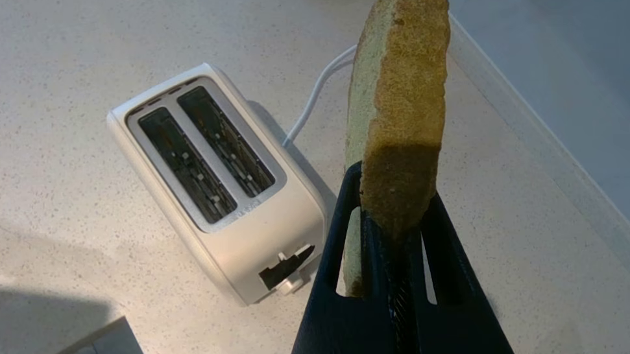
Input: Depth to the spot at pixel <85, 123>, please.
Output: about 58.5 centimetres
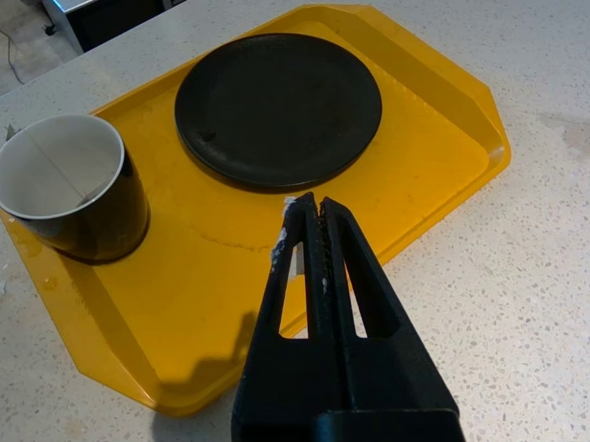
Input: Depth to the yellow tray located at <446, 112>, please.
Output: about 43.2 centimetres
